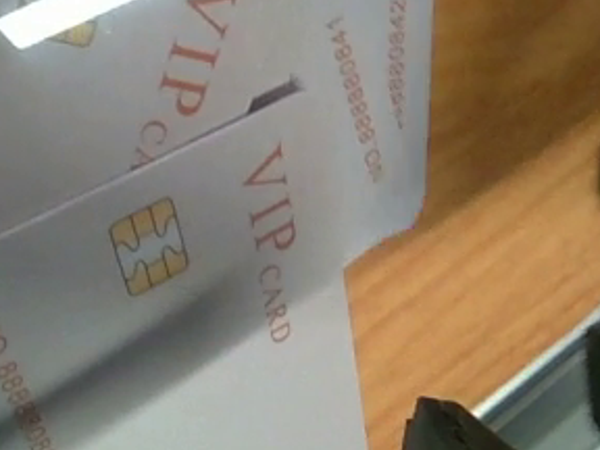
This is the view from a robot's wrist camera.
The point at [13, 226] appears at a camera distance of 89 mm.
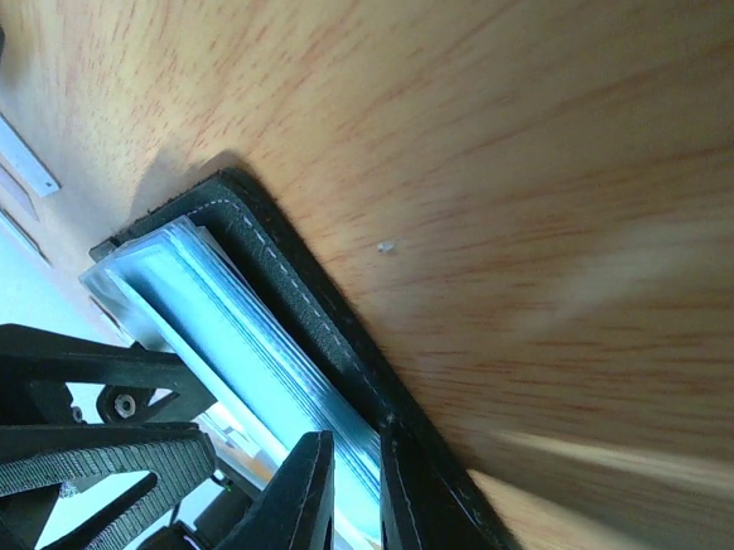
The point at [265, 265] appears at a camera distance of 77 mm.
